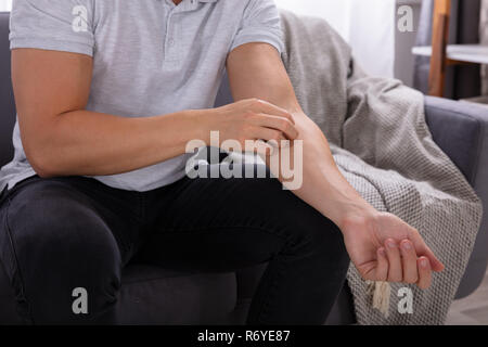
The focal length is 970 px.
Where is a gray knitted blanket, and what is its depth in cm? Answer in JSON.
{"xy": [385, 165], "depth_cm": 164.5}
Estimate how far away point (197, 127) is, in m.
1.103
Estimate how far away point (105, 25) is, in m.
1.175
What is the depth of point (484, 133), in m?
1.495
